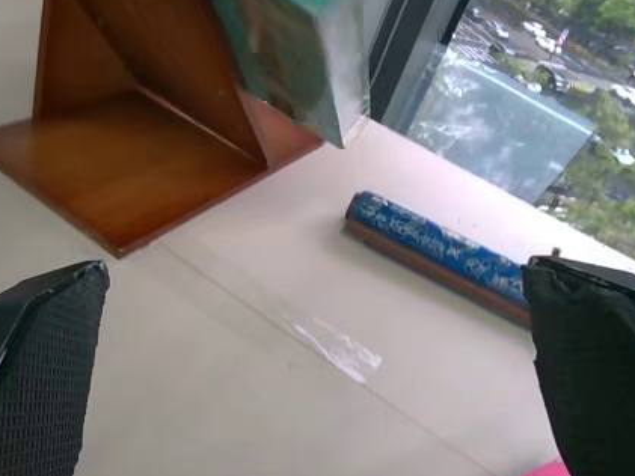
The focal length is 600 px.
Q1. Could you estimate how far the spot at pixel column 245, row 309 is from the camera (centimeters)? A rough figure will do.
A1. 36 cm

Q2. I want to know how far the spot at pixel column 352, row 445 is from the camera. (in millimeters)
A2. 311 mm

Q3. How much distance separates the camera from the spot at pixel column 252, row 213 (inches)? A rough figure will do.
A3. 17 in

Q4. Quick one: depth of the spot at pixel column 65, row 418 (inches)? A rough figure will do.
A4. 3 in

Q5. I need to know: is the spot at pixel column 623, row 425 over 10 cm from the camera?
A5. no

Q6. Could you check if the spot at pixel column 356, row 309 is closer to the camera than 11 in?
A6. no

